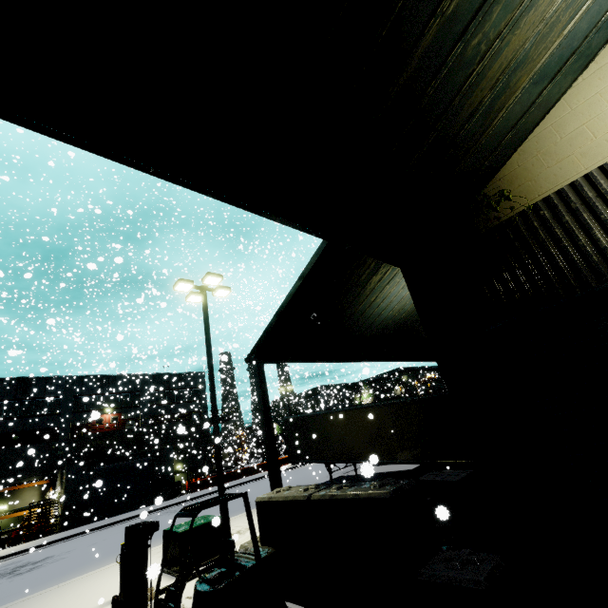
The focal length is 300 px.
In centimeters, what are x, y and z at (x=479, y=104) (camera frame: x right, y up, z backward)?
(226, 257, -391)

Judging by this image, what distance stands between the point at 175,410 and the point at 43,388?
580 inches

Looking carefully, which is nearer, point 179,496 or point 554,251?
point 554,251

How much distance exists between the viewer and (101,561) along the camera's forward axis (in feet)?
43.5

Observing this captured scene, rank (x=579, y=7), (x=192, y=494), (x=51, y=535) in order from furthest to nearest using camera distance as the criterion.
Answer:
1. (x=192, y=494)
2. (x=51, y=535)
3. (x=579, y=7)

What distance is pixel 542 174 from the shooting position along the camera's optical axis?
4.59m

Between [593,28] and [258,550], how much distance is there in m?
9.26

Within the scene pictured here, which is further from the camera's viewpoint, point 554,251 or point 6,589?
point 6,589

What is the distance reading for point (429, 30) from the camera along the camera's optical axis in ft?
9.94

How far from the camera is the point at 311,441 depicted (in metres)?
18.5

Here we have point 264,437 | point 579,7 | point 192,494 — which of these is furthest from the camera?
point 192,494

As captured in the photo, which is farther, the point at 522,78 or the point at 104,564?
the point at 104,564

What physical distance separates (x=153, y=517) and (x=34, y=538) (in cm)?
974

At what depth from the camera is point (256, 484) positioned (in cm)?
2814

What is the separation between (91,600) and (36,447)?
32.5 meters

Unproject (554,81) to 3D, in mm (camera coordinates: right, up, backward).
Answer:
(3480, 3097, -4227)

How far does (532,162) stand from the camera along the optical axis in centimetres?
471

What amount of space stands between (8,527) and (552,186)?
4474 cm

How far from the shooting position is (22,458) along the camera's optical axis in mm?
30328

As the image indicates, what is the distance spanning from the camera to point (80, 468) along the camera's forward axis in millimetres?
26781

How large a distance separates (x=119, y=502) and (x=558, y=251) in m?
36.4

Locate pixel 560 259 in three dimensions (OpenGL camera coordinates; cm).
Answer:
(364, 63, -432)

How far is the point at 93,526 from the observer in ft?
76.1
